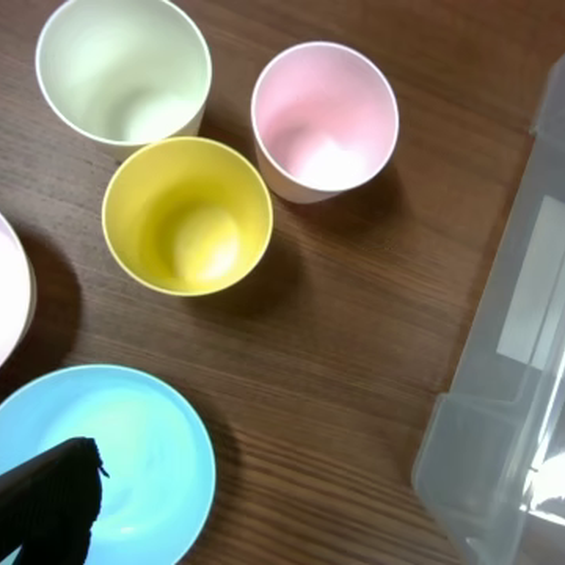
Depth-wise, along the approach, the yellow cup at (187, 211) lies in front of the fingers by 9 inches.
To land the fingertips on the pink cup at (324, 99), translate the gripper 1 inch left, 1 inch up and 10 inches forward.
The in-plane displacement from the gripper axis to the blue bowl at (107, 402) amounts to 6 inches left and 5 inches down.
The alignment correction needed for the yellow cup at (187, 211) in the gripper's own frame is 4 inches left and 1 inch down.
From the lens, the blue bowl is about 12 inches away.
